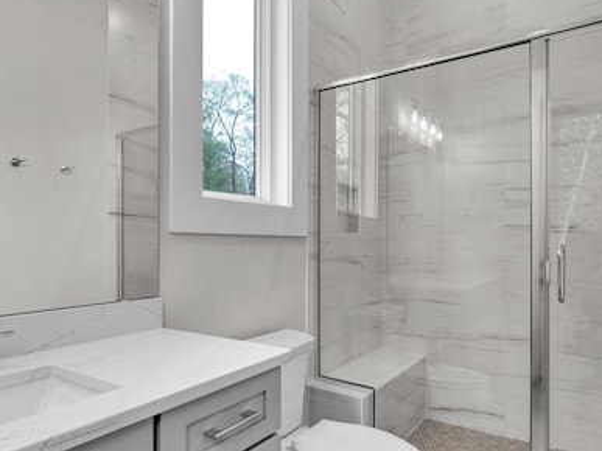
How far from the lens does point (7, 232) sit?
1.10 metres

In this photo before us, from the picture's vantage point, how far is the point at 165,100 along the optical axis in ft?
4.98

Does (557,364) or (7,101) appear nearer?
(7,101)

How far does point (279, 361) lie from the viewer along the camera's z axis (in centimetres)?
108

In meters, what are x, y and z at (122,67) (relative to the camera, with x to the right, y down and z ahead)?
(-0.52, -0.46, 1.38)

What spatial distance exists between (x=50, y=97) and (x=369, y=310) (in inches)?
69.2

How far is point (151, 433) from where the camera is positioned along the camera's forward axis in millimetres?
783

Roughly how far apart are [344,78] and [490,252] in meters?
1.14

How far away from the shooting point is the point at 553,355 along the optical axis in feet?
6.41

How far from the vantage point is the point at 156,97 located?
1.48 metres

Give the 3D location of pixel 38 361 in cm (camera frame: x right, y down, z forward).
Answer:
(-58, 30, 104)

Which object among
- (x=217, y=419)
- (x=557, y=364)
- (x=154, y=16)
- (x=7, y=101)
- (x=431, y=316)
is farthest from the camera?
(x=431, y=316)

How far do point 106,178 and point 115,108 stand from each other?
0.68ft

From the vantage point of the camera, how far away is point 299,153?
211 cm

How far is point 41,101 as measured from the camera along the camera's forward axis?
1192mm

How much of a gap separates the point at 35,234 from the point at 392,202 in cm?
170

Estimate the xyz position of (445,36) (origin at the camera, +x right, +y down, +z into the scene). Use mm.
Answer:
(836, -1085, 2688)

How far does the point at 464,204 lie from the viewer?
7.62 ft

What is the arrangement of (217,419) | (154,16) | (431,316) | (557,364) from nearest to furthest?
(217,419)
(154,16)
(557,364)
(431,316)

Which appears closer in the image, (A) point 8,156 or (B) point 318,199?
(A) point 8,156

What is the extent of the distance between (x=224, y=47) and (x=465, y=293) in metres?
1.61

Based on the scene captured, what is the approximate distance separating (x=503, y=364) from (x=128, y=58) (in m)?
2.11

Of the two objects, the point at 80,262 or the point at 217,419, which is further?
the point at 80,262
